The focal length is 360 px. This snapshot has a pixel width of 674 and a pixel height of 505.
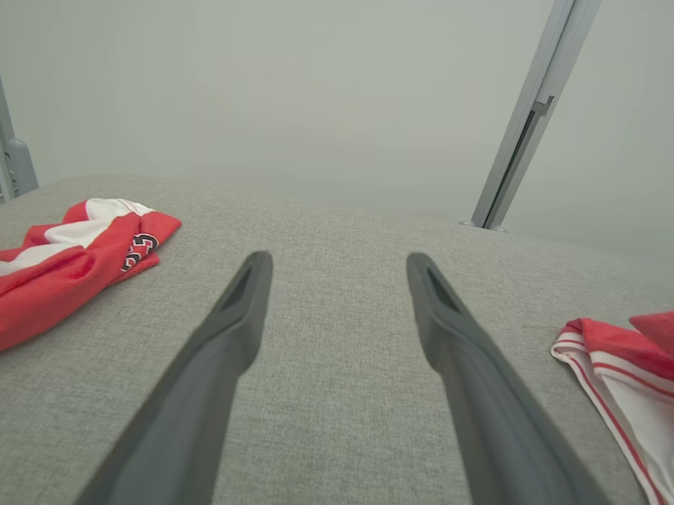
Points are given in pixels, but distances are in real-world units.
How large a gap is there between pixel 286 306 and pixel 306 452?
0.101 metres

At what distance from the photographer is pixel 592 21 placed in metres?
0.522

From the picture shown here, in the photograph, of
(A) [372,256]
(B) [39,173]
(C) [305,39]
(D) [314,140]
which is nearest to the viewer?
(A) [372,256]

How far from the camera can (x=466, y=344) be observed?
0.073 metres

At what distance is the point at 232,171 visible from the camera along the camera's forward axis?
29.20 inches

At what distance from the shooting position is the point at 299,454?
17.6 centimetres

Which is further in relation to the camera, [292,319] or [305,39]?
[305,39]

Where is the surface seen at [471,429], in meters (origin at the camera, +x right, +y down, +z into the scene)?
(0.024, 0.032, 0.064)

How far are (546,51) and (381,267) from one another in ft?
1.707

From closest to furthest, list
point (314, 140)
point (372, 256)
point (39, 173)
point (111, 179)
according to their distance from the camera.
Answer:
point (372, 256) < point (111, 179) < point (314, 140) < point (39, 173)

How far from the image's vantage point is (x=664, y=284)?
1.187ft

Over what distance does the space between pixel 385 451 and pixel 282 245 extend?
0.625ft

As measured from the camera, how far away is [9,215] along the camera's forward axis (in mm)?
335

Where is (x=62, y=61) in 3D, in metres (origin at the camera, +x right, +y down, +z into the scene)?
(-0.518, -0.361, 0.658)

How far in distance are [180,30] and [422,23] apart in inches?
16.17

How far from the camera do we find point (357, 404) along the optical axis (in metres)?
0.200

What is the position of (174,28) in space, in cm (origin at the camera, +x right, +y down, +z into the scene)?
(-28.2, -38.8, 60.3)

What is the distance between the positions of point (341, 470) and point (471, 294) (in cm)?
17.8

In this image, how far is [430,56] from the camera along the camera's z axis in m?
0.581

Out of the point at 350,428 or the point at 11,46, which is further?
the point at 11,46

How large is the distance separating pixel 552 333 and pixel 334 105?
1.738 feet

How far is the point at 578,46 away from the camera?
0.544 metres

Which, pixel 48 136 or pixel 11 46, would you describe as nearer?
pixel 11 46
